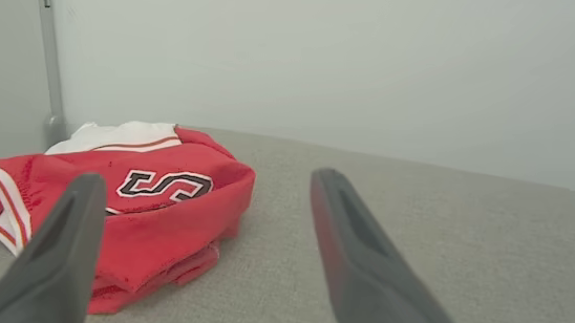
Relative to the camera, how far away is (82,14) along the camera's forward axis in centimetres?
79.8

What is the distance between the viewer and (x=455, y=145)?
730mm

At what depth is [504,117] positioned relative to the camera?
0.701 meters

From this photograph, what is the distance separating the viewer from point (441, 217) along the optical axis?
43.6 centimetres

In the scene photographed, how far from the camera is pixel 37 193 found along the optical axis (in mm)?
359

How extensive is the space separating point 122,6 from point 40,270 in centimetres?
77.8

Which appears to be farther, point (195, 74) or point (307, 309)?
point (195, 74)

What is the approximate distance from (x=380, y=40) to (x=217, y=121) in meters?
0.275

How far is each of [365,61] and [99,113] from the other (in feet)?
1.516

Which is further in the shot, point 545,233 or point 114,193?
point 545,233

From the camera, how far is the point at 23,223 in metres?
0.342

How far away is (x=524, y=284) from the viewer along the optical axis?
362 millimetres

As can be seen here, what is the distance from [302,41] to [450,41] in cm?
19.5

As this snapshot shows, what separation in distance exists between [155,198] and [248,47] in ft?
1.503

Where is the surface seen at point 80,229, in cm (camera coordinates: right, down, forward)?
(-3.6, 1.2, 8.7)

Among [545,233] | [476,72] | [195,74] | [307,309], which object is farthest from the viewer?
[195,74]

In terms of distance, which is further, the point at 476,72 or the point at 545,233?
the point at 476,72

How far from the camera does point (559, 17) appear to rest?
0.643 meters

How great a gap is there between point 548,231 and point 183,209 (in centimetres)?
29.4

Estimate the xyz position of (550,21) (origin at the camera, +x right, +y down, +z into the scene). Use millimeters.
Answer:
(316, -170, 647)

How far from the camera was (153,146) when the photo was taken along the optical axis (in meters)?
0.434

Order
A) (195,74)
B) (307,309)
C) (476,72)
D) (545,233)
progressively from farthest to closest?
(195,74), (476,72), (545,233), (307,309)

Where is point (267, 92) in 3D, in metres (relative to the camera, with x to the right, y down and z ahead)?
(-0.033, -0.104, 0.773)
